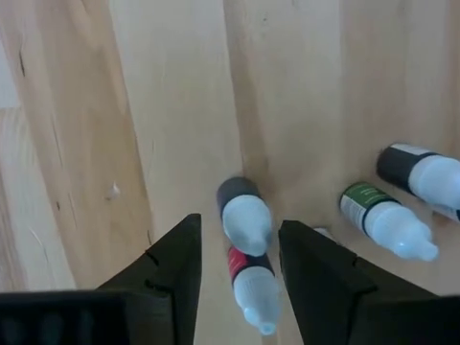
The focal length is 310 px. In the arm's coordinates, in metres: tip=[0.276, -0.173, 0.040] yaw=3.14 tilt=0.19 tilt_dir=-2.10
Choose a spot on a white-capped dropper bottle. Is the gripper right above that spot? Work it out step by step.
White-capped dropper bottle: at (387, 220)
Spot straight below the gripper: (245, 229)
Offset right in the image ≈ 0.053 m
Offset up in the image ≈ 0.001 m
Image right, in the arm's axes = (cos(yaw), sin(yaw)) = (cos(3.14), sin(3.14)) = (-1.000, 0.002)
Image up, in the arm's axes = (-sin(yaw), cos(yaw)) = (-0.002, -1.000)
Move = offset right × image right + offset up × image up = 0.053 × (-1.000, 0.002) + 0.001 × (-0.002, -1.000) = (-0.053, -0.001) m
New position = tip + move = (0.276, -0.173) + (-0.053, -0.001) = (0.223, -0.174) m
Length of the move = √((-0.053)² + (-0.001)²) = 0.053 m
Lined up (within 0.02 m)? 0.053 ≥ 0.02, so no
